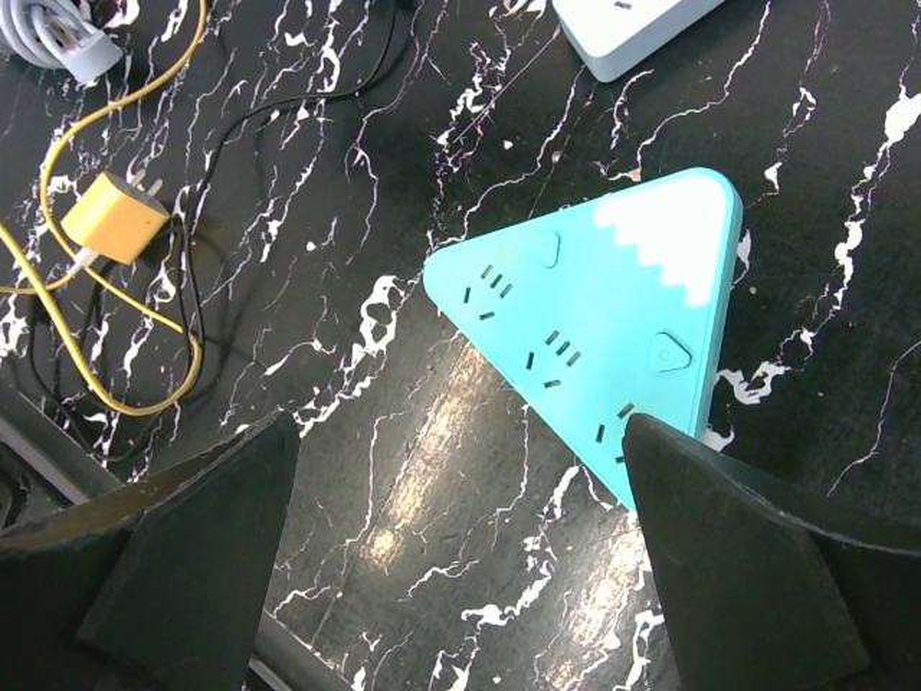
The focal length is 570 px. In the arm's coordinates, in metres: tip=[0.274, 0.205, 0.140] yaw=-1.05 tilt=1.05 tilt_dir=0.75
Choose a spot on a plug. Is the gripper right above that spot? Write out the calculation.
Plug: pixel (112, 222)
Where the gripper would land: (546, 426)
Gap right in the image: about -0.260 m
Gap up in the image: about 0.125 m
Image right, in the arm's axes = (cos(yaw), sin(yaw)) = (cos(-1.05), sin(-1.05)) = (0.498, -0.867)
Image up, in the arm's axes = (-sin(yaw), cos(yaw)) = (0.867, 0.498)
Move = gap right * image right + gap up * image up = -0.260 * (0.498, -0.867) + 0.125 * (0.867, 0.498) = (-0.021, 0.288) m
New position = tip + move = (0.274, 0.205) + (-0.021, 0.288) = (0.253, 0.493) m
Length of the move = sqrt((-0.021)^2 + 0.288^2) = 0.289 m
Lined up (within 0.02 m)? 0.289 >= 0.02, so no
